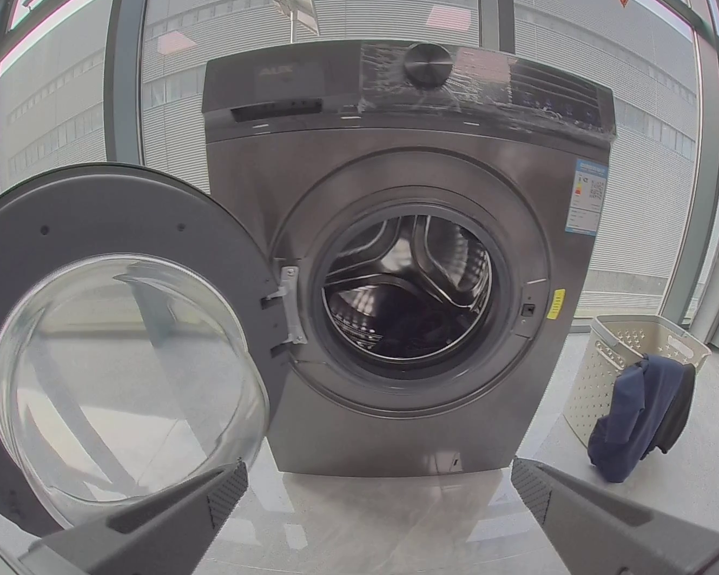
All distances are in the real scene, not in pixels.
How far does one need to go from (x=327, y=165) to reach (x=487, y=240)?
9.54 inches

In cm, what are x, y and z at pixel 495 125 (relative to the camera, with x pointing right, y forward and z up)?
(17.1, 31.7, 21.4)

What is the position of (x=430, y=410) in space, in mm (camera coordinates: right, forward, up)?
(137, 499, -236)

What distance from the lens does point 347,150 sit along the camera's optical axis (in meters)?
0.345

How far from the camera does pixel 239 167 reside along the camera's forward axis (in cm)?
35.6

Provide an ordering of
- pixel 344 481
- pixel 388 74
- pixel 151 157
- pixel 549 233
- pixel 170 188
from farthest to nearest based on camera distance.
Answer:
pixel 151 157, pixel 344 481, pixel 549 233, pixel 388 74, pixel 170 188

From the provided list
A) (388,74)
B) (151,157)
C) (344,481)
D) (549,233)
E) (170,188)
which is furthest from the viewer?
(151,157)

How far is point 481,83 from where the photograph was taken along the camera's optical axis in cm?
29.8

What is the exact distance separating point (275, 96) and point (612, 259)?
169.3 centimetres

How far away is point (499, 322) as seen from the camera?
16.77 inches

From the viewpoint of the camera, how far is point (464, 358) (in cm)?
46.7

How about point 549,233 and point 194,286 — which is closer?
point 194,286

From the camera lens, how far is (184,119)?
96.9 cm

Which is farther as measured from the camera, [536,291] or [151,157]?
[151,157]

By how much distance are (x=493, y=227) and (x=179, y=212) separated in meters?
0.391

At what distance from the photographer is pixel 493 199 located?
14.29 inches

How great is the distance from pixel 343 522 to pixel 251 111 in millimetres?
762

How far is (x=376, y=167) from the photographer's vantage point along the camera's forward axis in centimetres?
35.7

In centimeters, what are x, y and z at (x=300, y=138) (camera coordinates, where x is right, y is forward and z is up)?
(-7.6, 34.0, 19.2)

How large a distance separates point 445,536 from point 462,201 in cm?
65.1

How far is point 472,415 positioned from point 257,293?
454mm

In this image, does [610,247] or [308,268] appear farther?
[610,247]

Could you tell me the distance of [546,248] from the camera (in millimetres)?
376
